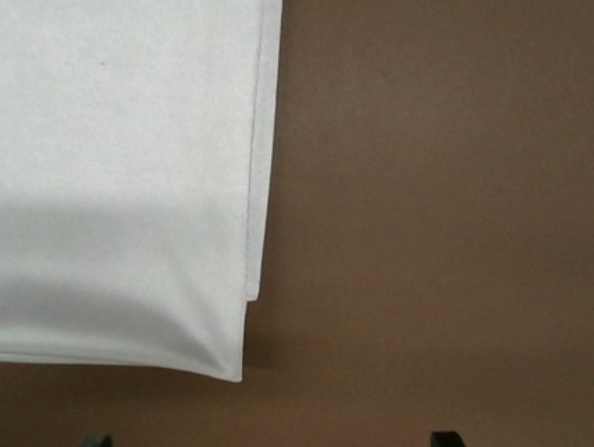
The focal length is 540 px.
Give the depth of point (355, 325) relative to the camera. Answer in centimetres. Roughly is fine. approx. 31 centimetres
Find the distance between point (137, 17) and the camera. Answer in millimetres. approx. 268 millimetres
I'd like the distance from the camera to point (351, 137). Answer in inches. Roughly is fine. approx. 12 inches
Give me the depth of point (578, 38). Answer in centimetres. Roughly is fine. approx. 30 centimetres
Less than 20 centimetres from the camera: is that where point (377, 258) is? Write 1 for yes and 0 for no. 0
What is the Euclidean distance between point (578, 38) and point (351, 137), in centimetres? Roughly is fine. approx. 14 centimetres
